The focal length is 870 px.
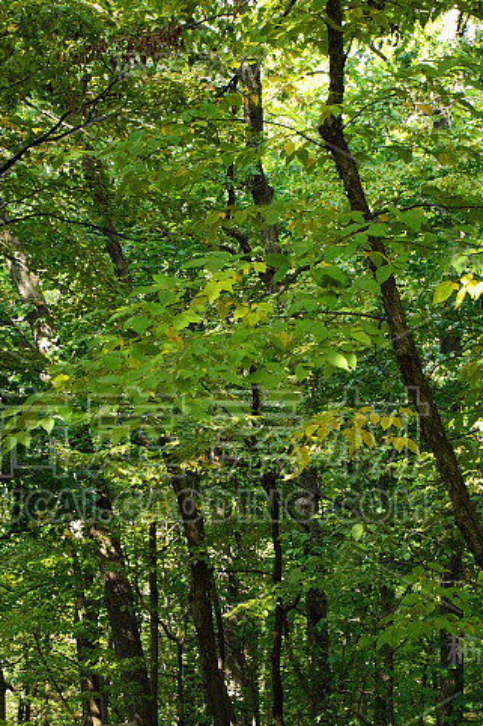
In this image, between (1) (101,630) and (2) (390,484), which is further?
(1) (101,630)

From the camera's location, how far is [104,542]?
12.9 meters

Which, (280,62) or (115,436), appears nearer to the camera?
(115,436)

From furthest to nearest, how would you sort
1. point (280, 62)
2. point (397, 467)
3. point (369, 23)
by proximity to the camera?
point (397, 467) > point (280, 62) > point (369, 23)

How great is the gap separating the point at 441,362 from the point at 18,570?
268 inches

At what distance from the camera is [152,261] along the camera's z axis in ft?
44.6

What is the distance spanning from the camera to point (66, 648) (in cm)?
2269

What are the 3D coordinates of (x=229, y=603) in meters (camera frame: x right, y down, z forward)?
(-0.19, 3.92, 14.02)

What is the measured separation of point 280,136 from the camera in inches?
184

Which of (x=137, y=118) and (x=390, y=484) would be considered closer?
(x=137, y=118)

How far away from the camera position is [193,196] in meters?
9.12

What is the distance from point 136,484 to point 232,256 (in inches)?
270

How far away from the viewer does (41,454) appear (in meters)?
10.6

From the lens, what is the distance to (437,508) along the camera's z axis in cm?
690

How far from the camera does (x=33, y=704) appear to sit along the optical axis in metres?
29.9

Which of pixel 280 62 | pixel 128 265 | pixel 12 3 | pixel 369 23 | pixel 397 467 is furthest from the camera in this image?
pixel 128 265

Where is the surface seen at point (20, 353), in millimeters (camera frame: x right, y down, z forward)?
(-2494, -109, 9806)

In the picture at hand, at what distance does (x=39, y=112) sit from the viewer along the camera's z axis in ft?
29.8

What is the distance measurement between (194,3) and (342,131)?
5.52 ft

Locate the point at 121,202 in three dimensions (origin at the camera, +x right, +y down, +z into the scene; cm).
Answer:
(-124, -163, 913)

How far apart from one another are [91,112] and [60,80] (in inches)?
19.6

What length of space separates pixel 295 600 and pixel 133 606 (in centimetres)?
444

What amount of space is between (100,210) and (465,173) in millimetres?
3794
